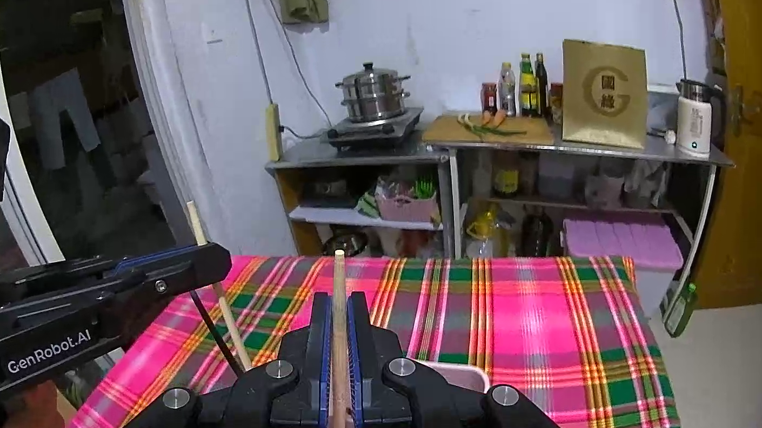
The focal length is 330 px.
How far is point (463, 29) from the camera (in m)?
1.149
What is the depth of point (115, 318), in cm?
8.8
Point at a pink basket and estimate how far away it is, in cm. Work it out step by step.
Pixel: (393, 209)
Edge pixels: (379, 211), (438, 207)
Apparent size = √((438 − 379)² + (211 − 207)²) = 59 px
Real size ≈ 22.2 cm
Depth = focal length × real size ÷ apparent size = 330 × 22.2 ÷ 59 = 124.2 cm
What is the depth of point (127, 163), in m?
2.553
